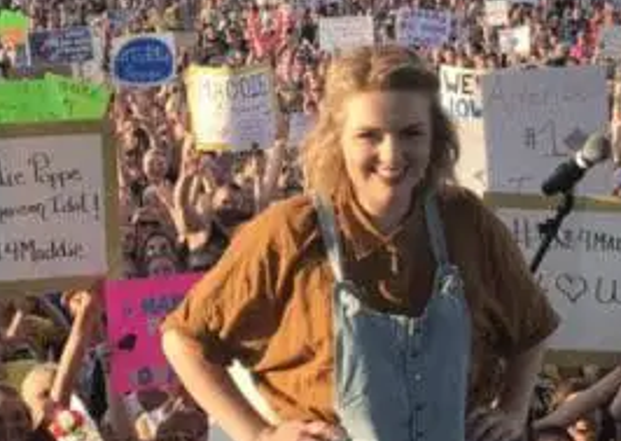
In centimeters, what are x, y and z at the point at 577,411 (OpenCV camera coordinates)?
(81, 58, 456)

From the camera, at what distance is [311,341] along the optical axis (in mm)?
2371

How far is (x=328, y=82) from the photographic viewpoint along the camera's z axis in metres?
2.44

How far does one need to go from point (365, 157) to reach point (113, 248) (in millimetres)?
2527

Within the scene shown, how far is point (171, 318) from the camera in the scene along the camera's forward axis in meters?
2.48

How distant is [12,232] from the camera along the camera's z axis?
4647 mm

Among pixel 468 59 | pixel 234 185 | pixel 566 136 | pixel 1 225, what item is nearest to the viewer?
pixel 1 225

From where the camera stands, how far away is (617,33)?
14.7m

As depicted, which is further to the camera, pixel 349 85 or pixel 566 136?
pixel 566 136

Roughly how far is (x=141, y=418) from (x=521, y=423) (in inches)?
103

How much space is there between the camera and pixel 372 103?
2336mm

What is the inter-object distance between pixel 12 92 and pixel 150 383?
4.19m

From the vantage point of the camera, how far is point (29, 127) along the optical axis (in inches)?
186

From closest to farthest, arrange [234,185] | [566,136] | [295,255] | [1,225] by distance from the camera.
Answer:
[295,255] → [1,225] → [566,136] → [234,185]

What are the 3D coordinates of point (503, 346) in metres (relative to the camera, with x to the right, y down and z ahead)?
(0.32, 0.21, 2.54)

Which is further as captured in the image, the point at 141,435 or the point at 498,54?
the point at 498,54

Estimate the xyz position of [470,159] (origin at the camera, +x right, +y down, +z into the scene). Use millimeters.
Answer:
(672, -255, 6308)

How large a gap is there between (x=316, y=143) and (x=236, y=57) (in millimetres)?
16399

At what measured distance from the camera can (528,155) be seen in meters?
6.18

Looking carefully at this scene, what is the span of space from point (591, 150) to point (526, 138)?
3.31 metres

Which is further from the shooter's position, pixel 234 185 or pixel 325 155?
pixel 234 185

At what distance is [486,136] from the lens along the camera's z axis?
615 centimetres

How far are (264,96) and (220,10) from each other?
17838mm
